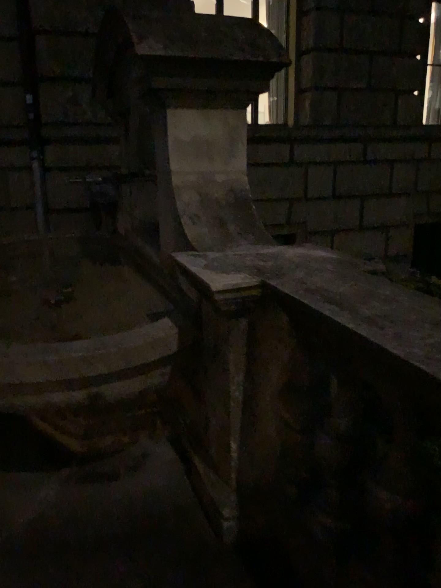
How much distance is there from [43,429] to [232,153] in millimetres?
1722

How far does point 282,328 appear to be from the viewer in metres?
1.73

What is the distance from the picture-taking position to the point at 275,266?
171 centimetres

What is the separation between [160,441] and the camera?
2535mm

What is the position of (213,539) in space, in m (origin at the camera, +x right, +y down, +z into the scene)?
(-0.02, 0.99, 1.92)

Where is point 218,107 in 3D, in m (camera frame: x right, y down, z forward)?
(-0.01, -0.86, 2.36)

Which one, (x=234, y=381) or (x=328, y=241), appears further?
(x=328, y=241)

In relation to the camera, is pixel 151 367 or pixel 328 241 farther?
pixel 328 241

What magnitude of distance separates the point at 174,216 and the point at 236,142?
0.48 meters

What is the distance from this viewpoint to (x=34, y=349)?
5.58 feet

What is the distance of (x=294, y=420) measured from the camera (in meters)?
1.81

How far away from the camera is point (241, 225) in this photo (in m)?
2.31

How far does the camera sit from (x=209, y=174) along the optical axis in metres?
2.40

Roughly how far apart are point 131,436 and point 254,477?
887mm

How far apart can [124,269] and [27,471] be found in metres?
1.97

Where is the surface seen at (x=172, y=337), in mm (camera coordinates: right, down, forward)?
(-181, 192, 1879)

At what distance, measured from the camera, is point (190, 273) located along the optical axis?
1.79 m

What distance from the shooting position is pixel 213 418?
6.27ft

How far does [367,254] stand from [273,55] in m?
1.11

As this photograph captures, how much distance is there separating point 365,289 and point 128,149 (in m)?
2.56
